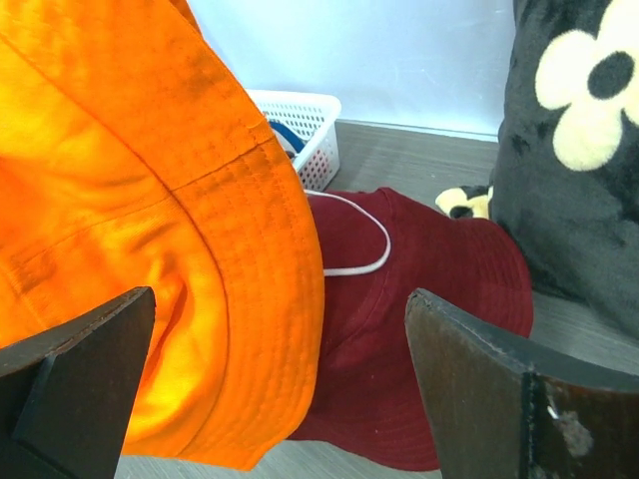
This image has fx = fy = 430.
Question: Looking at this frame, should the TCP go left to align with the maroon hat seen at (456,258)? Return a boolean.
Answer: false

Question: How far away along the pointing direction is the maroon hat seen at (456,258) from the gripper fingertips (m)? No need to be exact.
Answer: 0.09 metres

